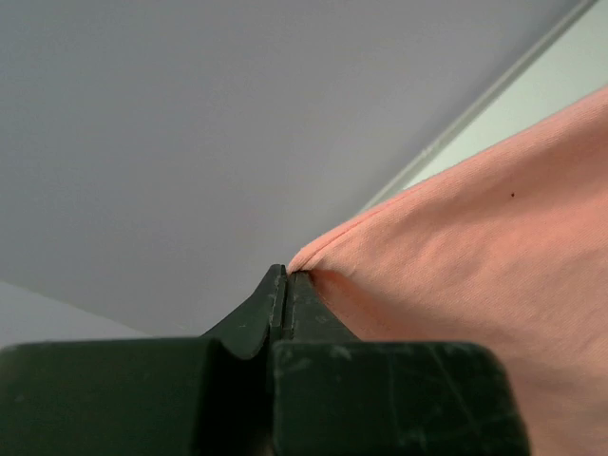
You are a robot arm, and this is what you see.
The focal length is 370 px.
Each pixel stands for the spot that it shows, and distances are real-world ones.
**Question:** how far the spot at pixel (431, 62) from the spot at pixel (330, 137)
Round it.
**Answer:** 23 cm

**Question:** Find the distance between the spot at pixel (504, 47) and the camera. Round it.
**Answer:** That's 71 cm.

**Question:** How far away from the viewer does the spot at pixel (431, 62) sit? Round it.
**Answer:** Close to 65 cm.

